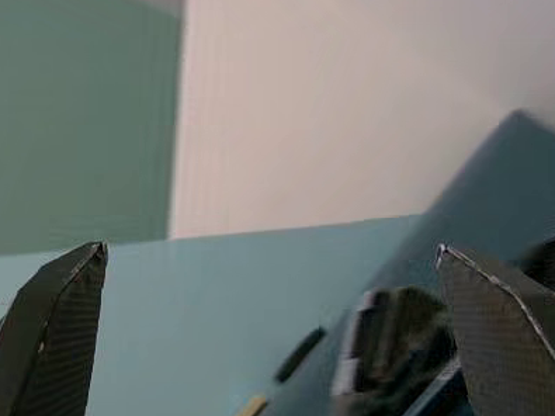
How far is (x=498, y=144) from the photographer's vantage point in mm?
943

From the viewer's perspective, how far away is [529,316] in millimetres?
86

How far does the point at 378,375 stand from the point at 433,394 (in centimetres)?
2.5

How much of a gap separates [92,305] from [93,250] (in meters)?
0.01

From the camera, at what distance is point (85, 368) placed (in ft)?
0.30

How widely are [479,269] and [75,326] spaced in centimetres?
6.8

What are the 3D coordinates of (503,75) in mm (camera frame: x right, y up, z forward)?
(355, 211, 913)

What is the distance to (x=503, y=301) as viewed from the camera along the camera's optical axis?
9.2 cm

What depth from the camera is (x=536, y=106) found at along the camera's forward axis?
0.92 meters

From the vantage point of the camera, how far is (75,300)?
0.296ft

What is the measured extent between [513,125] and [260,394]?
59.8cm

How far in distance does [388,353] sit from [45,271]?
125 mm

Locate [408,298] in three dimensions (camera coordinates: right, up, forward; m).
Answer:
(0.046, -0.032, 0.208)

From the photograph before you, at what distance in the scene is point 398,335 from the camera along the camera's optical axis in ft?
0.63

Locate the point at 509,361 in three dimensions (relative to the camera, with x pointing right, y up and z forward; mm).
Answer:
(35, -23, 90)

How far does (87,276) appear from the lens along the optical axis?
0.318 feet

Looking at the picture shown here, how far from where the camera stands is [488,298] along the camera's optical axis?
9.7 centimetres
